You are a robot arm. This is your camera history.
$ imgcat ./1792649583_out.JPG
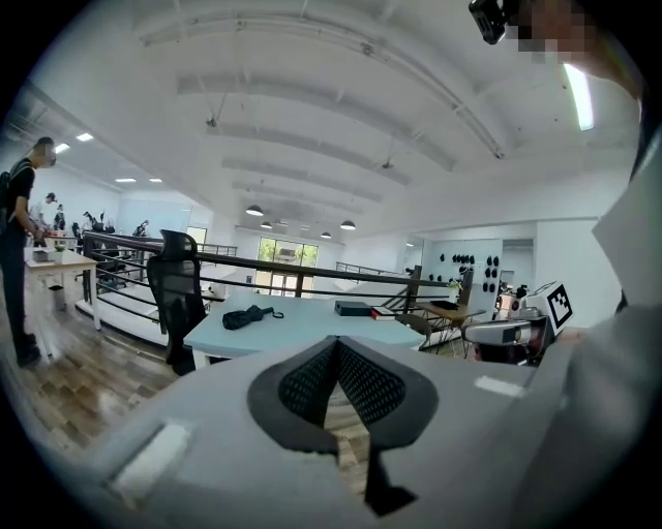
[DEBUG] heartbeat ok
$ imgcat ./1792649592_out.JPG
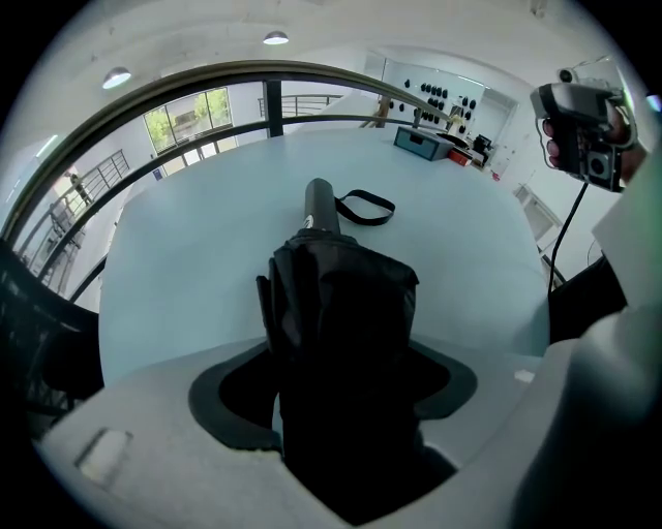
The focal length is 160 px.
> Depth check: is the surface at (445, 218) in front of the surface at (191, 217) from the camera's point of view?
No
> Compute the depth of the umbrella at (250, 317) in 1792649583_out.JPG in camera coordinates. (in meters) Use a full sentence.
By my estimate, the umbrella at (250, 317) in 1792649583_out.JPG is 0.71 m from the camera.
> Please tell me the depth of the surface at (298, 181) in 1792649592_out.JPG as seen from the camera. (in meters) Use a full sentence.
From where the picture was taken, the surface at (298, 181) in 1792649592_out.JPG is about 0.23 m away.
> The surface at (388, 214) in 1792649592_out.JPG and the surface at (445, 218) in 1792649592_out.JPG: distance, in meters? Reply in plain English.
Straight-line distance, the surface at (388, 214) in 1792649592_out.JPG to the surface at (445, 218) in 1792649592_out.JPG: 0.11 m.
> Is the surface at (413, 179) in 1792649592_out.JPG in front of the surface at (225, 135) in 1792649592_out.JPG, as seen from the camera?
Yes
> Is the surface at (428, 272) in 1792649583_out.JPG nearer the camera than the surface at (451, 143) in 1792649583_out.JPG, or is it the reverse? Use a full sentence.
Of the surface at (428, 272) in 1792649583_out.JPG and the surface at (451, 143) in 1792649583_out.JPG, the camera is closer to the surface at (451, 143) in 1792649583_out.JPG.
